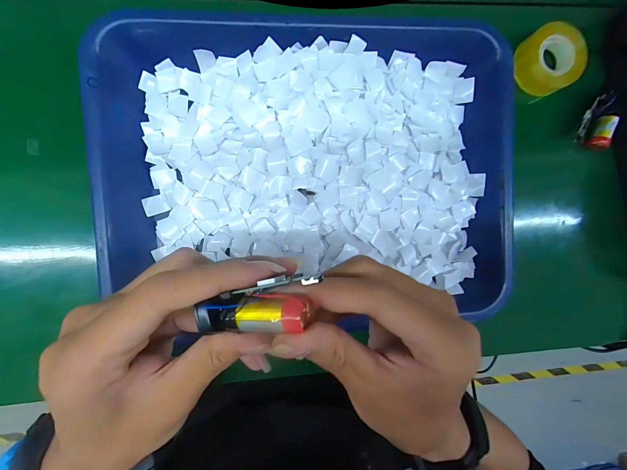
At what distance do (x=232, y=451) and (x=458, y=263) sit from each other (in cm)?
27.9

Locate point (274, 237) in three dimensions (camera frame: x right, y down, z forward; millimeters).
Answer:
(-34, 2, 233)

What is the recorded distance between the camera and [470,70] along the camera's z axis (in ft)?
0.785

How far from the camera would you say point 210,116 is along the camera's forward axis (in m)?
0.227

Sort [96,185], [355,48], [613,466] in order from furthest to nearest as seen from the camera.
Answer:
[613,466]
[355,48]
[96,185]

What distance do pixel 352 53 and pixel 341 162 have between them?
9.1 cm

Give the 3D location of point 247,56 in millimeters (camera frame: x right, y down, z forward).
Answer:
(-54, -145, 220)

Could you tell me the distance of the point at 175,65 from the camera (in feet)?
0.731

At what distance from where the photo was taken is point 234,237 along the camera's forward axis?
23.8cm

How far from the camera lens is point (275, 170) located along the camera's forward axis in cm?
22.5

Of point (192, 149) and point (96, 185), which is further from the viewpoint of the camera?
point (192, 149)

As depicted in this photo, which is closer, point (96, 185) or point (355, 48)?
point (96, 185)

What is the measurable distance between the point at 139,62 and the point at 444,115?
0.262 m

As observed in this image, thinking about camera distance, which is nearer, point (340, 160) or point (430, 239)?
point (340, 160)

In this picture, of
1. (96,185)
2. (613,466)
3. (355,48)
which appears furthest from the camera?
(613,466)

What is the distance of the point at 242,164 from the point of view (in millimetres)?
229

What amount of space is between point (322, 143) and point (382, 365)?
0.547 feet

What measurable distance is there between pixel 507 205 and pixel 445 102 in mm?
105

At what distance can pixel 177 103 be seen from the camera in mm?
230

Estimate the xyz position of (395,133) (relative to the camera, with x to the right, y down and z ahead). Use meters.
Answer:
(0.069, -0.085, 0.226)

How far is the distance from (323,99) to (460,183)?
14.4cm

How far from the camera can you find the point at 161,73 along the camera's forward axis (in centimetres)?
22.3

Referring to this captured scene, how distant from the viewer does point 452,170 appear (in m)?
0.246
